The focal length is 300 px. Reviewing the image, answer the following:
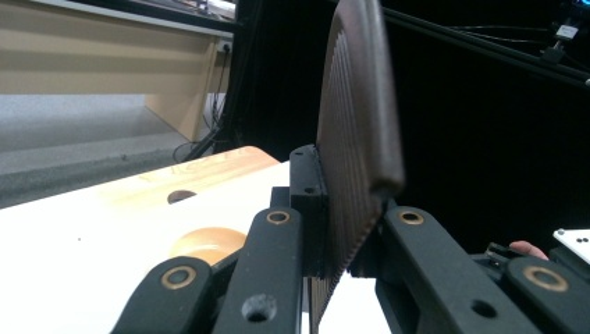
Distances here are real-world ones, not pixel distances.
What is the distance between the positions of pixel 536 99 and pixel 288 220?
113.3 cm

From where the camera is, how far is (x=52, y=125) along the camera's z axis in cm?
164.4

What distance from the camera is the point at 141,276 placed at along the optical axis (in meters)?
0.304

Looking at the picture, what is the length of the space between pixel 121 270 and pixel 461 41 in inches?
43.21

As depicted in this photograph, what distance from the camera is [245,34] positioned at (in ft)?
4.459

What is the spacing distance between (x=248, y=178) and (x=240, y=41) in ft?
3.533

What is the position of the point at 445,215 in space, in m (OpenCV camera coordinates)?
(0.566, 0.180, 1.127)

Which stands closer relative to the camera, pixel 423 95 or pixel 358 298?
pixel 358 298

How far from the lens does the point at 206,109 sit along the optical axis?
191.1 cm

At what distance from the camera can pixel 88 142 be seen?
1.623m

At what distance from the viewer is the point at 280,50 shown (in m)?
1.365

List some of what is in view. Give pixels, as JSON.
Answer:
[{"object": "dark brown comb", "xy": [358, 132]}]

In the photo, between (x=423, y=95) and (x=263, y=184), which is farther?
(x=423, y=95)

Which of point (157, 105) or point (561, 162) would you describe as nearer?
point (561, 162)

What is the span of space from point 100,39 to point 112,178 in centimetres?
62.6

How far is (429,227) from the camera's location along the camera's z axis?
72 millimetres

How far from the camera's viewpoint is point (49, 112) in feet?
5.721

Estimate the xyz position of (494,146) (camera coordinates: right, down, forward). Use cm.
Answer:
(66.4, -6.7, 99.6)
